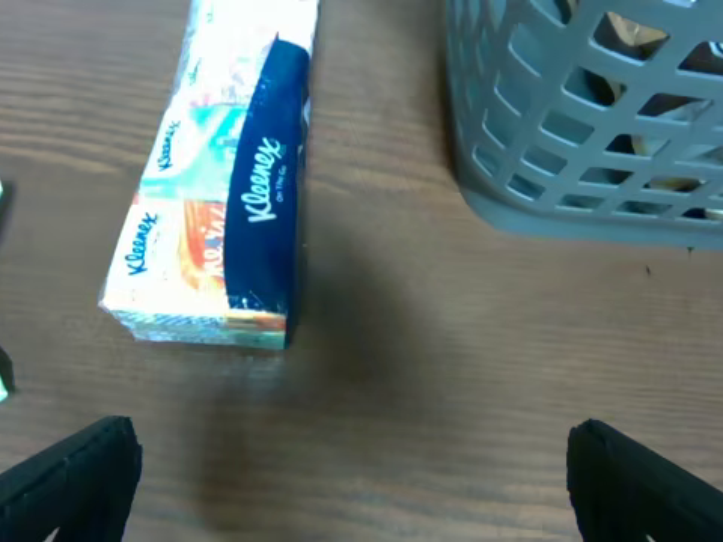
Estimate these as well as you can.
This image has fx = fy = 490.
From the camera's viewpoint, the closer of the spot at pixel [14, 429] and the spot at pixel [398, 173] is the spot at pixel [14, 429].
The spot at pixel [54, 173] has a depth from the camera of 10.9 in.
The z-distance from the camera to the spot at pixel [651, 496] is 2.7 in.
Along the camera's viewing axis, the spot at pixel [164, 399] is 8.9 in out.
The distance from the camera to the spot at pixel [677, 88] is 7.1 in.
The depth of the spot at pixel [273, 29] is 10.6 in.
